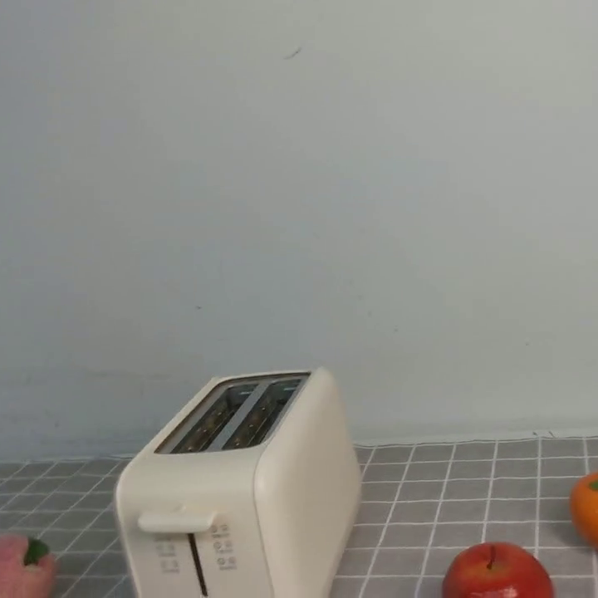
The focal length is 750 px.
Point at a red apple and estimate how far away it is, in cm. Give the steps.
Position in the image: (495, 572)
Edge pixels: (448, 570), (546, 570)
Size in pixels = 546 - 448 = 98 px
True size ~ 6.7 cm
Depth = focal length * true size / size in pixels = 750 * 6.7 / 98 = 51.3 cm
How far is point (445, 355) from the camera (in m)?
0.812
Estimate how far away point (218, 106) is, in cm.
76.7
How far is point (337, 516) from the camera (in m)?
0.630
